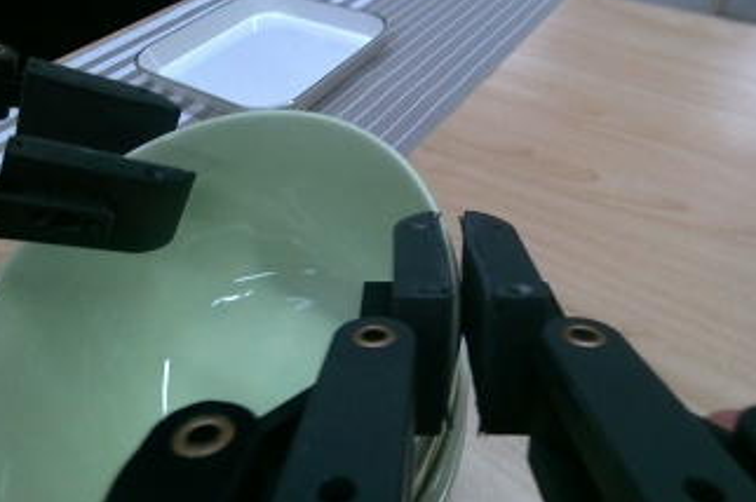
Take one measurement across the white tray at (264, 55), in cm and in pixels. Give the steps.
Physical span ≈ 17.6 cm
Opposite edges: (144, 50), (376, 50)
Span in the image = 376 - 144 = 232 px
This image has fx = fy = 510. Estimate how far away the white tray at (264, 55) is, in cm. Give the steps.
Distance from the camera = focal length × physical span / span in the image = 510 × 17.6 / 232 = 38.7 cm
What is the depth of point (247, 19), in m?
0.44
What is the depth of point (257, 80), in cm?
37.7
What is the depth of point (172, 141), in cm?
14.0
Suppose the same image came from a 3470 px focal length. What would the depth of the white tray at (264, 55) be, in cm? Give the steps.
Distance from the camera = focal length × physical span / span in the image = 3470 × 17.6 / 232 = 263.2 cm
